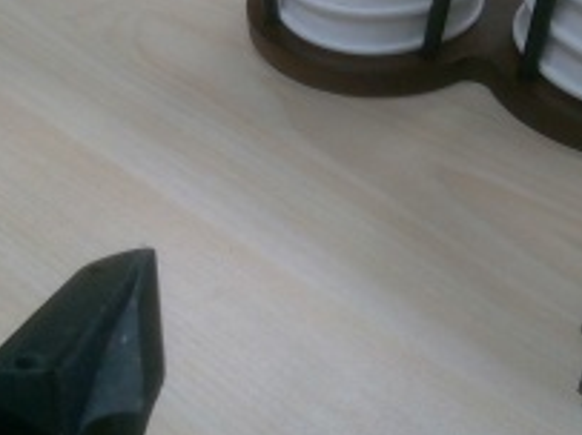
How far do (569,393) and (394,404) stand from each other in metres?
0.05

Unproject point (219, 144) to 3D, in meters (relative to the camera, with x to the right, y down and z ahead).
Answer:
(-0.026, -0.026, 0.229)

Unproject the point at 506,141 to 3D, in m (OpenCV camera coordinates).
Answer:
(0.077, -0.027, 0.221)

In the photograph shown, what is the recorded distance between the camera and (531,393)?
0.516ft

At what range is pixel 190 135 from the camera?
0.764ft

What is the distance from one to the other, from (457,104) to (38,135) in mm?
158

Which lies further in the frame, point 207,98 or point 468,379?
point 207,98

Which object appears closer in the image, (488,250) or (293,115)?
(488,250)

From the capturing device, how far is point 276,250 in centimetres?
19.4

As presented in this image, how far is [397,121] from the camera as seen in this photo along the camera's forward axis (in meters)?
0.23

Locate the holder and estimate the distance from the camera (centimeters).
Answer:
(491,61), 23.3 centimeters

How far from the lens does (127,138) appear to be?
0.23 meters

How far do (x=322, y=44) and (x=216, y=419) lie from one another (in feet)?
0.48

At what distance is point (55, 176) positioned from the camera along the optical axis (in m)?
0.22

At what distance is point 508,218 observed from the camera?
19.8 cm

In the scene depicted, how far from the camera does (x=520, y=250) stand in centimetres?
18.9

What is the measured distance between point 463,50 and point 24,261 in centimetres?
17.3

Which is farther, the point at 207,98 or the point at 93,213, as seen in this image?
the point at 207,98
